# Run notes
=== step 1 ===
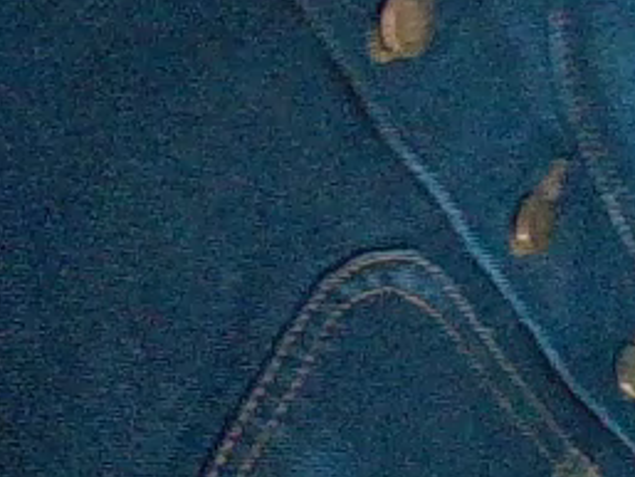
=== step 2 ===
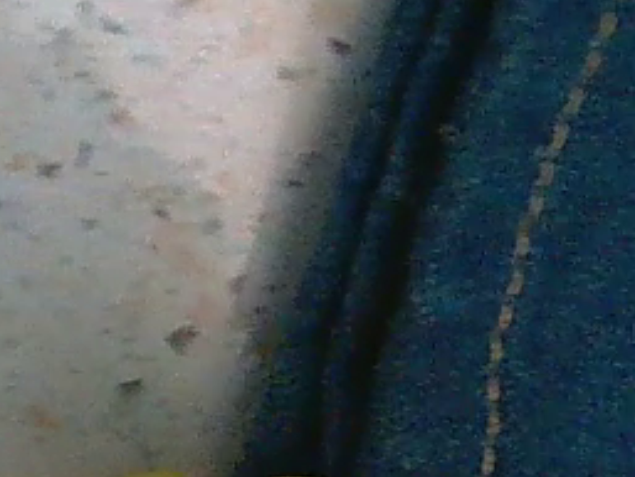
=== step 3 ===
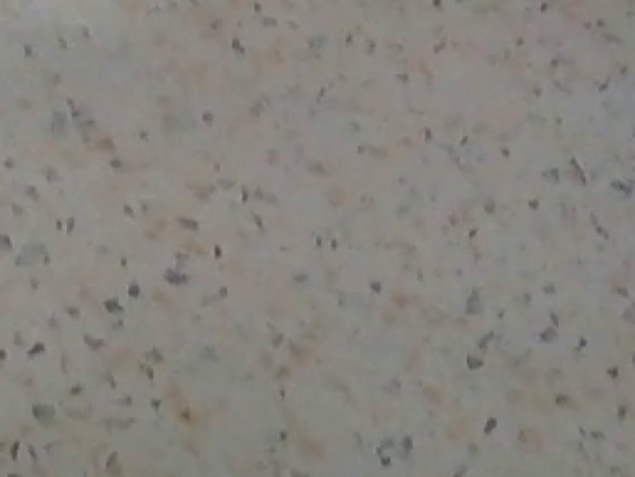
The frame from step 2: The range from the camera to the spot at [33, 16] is 7.3cm.
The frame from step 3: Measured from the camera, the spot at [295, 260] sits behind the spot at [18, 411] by 2.7cm.
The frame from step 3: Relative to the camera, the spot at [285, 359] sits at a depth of 16.3cm.
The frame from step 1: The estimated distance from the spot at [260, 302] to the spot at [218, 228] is 2.0cm.
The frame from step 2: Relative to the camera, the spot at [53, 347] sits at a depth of 8.5cm.
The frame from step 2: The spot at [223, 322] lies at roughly 9.2cm from the camera.
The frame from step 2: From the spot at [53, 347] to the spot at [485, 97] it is 4.5cm.
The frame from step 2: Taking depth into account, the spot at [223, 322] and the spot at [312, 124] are 2.1cm apart.
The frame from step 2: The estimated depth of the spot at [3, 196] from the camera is 7.8cm.
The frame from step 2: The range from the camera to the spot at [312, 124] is 8.9cm.
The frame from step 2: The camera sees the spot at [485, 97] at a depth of 9.0cm.
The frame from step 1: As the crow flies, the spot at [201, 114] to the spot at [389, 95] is 5.3cm.
